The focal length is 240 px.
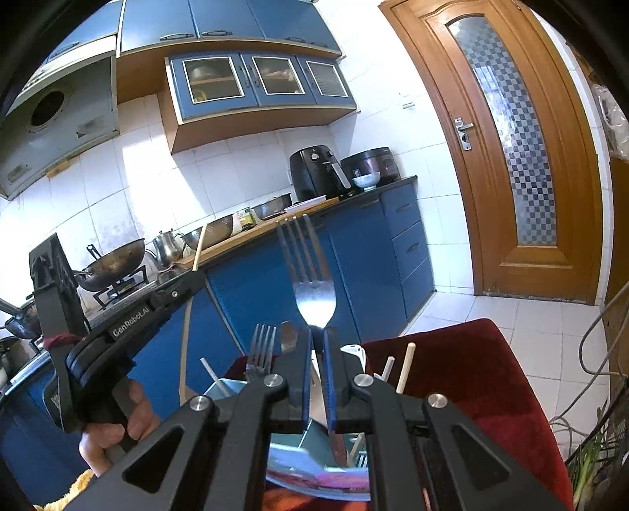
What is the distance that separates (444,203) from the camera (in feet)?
4.044

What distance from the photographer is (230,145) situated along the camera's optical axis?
1.129m

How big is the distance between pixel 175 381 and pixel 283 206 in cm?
84.8

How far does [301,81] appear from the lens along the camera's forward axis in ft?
3.318

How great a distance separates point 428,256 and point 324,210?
921mm

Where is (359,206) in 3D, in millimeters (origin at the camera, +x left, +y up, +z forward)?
(-191, 287, 1006)

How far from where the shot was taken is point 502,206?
0.964 m

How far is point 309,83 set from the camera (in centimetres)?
104.4

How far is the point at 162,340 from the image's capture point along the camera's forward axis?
0.550m

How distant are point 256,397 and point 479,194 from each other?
140.7 centimetres

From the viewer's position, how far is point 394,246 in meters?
1.187

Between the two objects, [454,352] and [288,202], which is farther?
[288,202]

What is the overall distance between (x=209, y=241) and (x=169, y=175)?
0.540 metres

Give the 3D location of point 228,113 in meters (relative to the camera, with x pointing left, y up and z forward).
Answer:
(0.371, 0.678, 0.815)

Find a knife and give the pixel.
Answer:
[289, 338]

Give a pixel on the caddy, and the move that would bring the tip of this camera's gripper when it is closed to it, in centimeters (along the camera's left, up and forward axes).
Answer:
(224,389), offset (10.5, -9.8, 11.2)

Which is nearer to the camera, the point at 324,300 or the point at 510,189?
the point at 324,300

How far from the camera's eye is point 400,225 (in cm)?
121.6

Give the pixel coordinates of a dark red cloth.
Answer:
(472, 374)

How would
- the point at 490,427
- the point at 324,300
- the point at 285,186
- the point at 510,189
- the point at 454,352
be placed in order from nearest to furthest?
the point at 324,300 → the point at 490,427 → the point at 454,352 → the point at 510,189 → the point at 285,186

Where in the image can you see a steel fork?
(311, 275)
